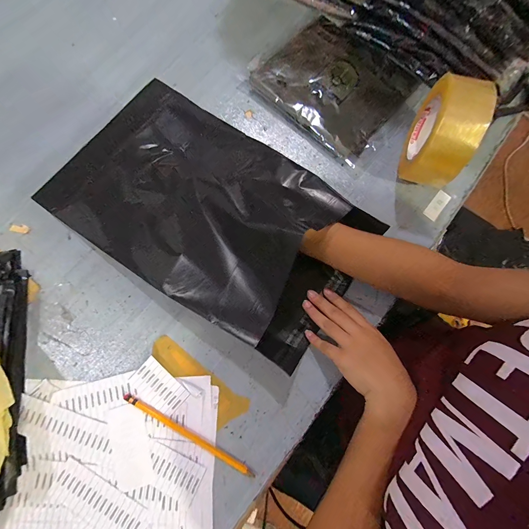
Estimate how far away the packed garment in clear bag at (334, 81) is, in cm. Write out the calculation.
Edges: (251, 62), (363, 152)
True size parallel to the image plane ≈ 23.6 cm
Size in the image = √((363 - 251)² + (152 - 62)²) = 144 px
Focal length ≈ 270 px
Depth = focal length × true size / size in the image = 270 × 23.6 / 144 = 44.2 cm
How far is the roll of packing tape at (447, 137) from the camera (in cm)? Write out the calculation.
Edges: (475, 78), (418, 184)
True size parallel to the image plane ≈ 15.9 cm
Size in the image = √((475 - 418)² + (184 - 78)²) = 120 px
Depth = focal length × true size / size in the image = 270 × 15.9 / 120 = 35.8 cm
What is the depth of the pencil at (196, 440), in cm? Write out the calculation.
Edges: (125, 395), (254, 475)
True size parallel to the image plane ≈ 18.9 cm
Size in the image = √((254 - 125)² + (475 - 395)²) = 152 px
Depth = focal length × true size / size in the image = 270 × 18.9 / 152 = 33.6 cm
